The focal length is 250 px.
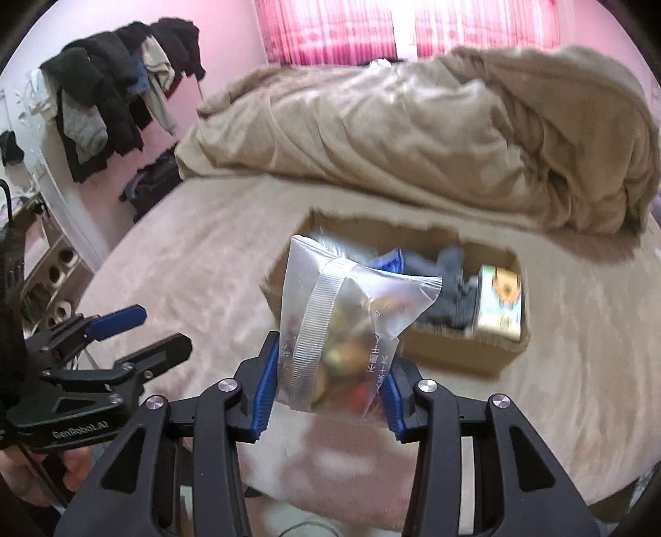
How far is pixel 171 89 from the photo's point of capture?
103.1 cm

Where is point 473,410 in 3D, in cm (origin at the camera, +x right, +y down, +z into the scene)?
(5.0, 4.8, 6.7)

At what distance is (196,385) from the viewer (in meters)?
0.242

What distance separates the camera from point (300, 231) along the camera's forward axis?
287mm

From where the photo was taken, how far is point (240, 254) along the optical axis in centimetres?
37.2

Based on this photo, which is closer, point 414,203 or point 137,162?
point 414,203

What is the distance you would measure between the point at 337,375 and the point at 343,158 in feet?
1.339

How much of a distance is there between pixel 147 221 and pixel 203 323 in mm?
395

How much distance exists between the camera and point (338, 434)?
200 mm

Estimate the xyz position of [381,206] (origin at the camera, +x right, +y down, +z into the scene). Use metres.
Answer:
(0.093, -0.110, 0.413)

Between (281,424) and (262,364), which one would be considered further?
(281,424)

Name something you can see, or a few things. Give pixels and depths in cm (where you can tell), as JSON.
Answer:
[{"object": "clear plastic snack bag", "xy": [347, 326]}, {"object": "bed", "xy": [186, 264], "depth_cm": 37.2}, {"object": "open cardboard box", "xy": [454, 355], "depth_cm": 19.8}, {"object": "small printed carton", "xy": [500, 301], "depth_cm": 18.8}]

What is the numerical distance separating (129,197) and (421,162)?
1.677 metres

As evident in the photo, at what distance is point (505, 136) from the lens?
30.2 cm

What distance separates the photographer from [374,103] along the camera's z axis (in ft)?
1.238

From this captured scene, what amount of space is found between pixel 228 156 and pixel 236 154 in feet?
0.102

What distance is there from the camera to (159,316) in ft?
1.021

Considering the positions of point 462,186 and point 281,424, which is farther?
point 462,186
